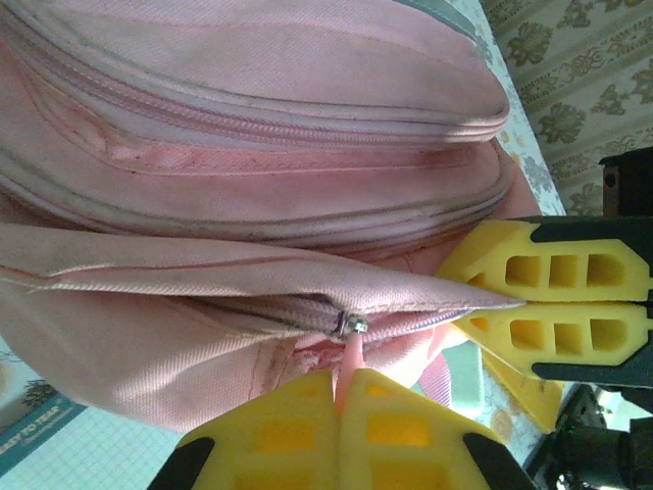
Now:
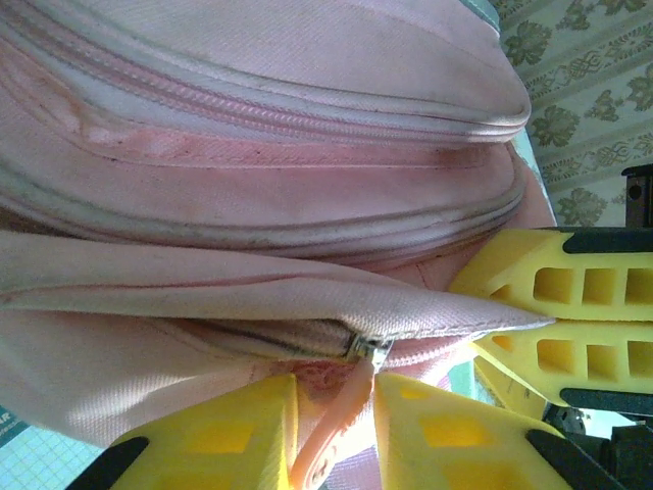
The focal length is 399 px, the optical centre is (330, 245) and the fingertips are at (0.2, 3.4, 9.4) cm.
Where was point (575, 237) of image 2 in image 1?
[542, 227]
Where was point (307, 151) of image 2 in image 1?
[298, 158]
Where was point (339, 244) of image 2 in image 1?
[326, 236]
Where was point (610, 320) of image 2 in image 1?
[574, 300]
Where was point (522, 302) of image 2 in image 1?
[495, 287]
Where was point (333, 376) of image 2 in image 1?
[326, 357]
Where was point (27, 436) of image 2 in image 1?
[82, 419]
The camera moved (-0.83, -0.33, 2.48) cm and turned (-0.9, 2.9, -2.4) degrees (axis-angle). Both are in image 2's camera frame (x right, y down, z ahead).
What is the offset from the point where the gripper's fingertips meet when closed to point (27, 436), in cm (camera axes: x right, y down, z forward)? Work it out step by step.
Same point in image 1: (82, 419)
Lens distortion: small
With the camera's turn undone = (82, 419) rotated by (0.9, -2.9, 2.4) degrees = (48, 406)
Disparity in y = 406 − 436 = -30 px
Pixels from centre = 406 − 245 = 161 px
Depth = (focal length × move down − pixels from centre × move ahead) / disparity = (399 × (-0.33) − 161 × 2.48) / (-30) = (-131.67 − 399.28) / (-30) = -530.95 / (-30) = 17.7 cm
Right of the camera ≈ -13.6 cm
Down from the camera ≈ 8.6 cm
Offset = (right, down, depth) − fingertips = (-13.6, 8.6, 17.7) − (0.2, 3.4, 9.4) = (-13.8, 5.2, 8.3) cm
If I closed now, would that point be between the fingertips? no
